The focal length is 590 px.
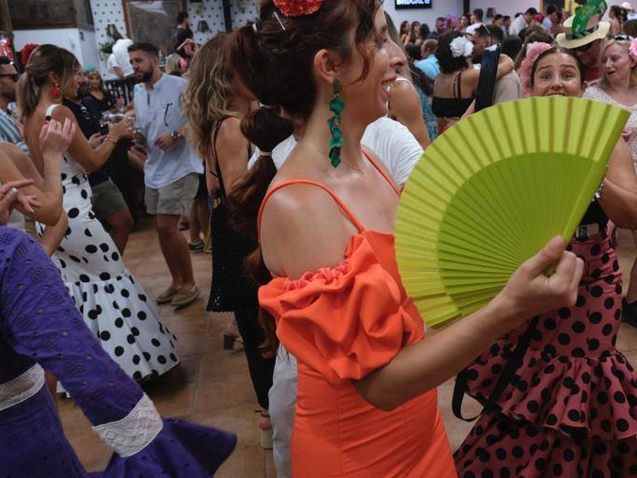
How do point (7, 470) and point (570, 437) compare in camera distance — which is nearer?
point (7, 470)

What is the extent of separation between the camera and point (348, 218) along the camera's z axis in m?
1.04

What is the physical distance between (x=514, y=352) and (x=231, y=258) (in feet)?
3.81

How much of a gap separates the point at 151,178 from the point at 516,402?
11.4 feet

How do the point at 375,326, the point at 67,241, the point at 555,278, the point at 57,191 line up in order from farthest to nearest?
the point at 67,241 > the point at 57,191 > the point at 375,326 > the point at 555,278

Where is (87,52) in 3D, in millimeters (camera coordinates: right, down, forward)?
(-4976, -4078, 13422)

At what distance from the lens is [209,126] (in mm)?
2652

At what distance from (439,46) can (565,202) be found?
11.1 feet

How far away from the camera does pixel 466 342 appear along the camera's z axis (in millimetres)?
836

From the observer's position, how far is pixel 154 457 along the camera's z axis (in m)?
1.05

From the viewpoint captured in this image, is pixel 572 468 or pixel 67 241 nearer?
pixel 572 468

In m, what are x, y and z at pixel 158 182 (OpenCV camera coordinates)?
(-1.19, -0.43, 4.58)

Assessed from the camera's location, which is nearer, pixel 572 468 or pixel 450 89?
pixel 572 468

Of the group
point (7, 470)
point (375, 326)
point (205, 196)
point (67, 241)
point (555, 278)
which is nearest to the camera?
point (555, 278)

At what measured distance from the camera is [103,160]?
3.45m

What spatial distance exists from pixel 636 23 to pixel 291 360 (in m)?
5.21

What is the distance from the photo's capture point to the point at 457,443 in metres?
2.56

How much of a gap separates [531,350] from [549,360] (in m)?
0.07

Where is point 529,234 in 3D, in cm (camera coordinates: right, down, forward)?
(29, -1, 78)

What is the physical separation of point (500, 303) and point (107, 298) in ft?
9.67

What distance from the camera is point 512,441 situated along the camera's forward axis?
2024 millimetres

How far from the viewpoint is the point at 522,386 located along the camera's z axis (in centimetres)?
197

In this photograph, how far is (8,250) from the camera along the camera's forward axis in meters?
1.11
